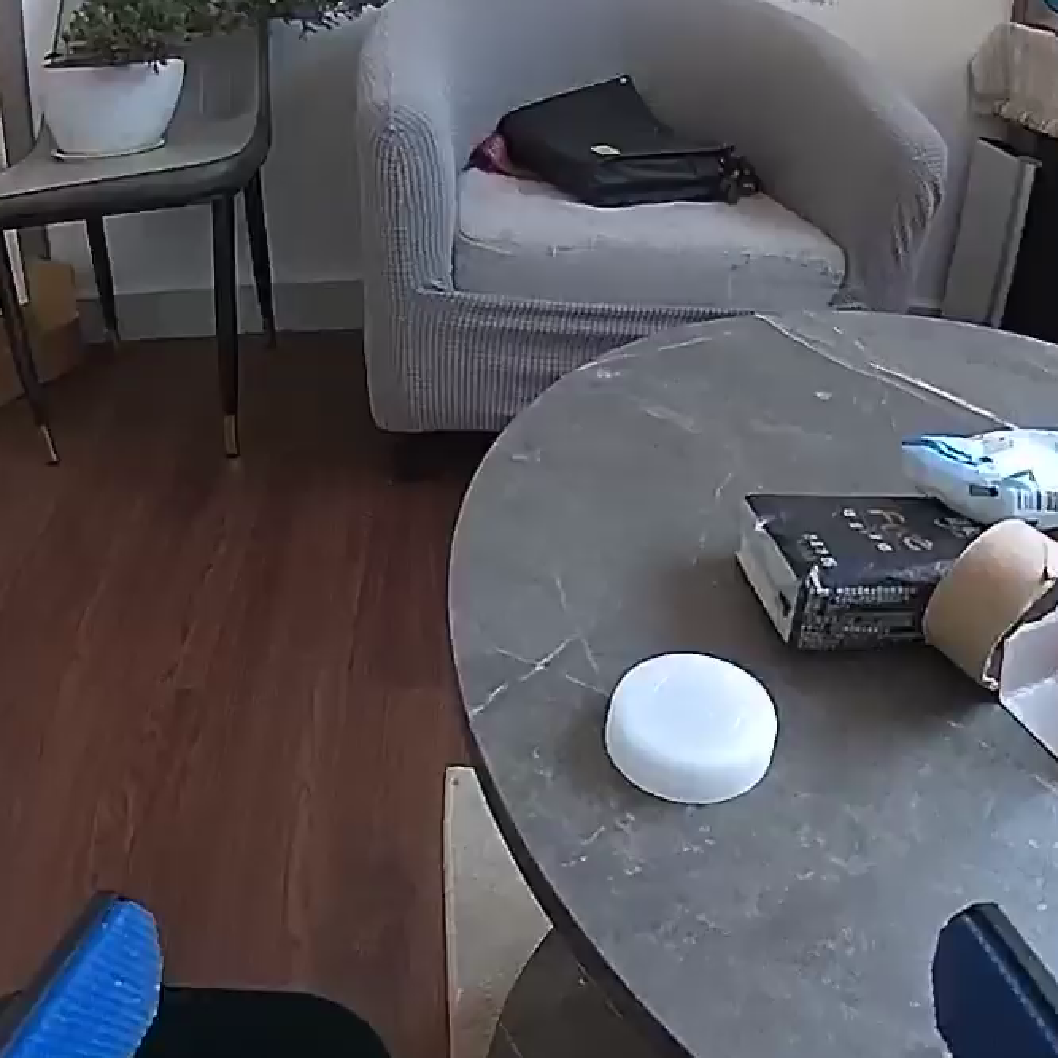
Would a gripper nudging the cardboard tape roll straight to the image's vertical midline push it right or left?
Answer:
left
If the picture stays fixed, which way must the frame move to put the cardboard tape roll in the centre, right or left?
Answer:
right
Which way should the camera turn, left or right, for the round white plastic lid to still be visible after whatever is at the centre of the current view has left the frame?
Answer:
right
